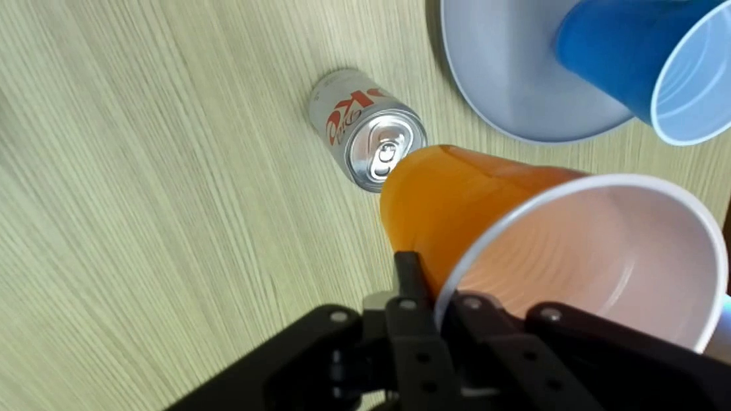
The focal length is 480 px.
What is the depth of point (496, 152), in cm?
43.1
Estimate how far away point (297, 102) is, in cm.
37.0
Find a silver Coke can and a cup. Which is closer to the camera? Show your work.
Silver Coke can: pixel (356, 126), depth ≈ 28.3 cm
Cup: pixel (454, 197), depth ≈ 15.6 cm
Depths: 15.6 < 28.3
Answer: cup
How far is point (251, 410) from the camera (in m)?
0.091
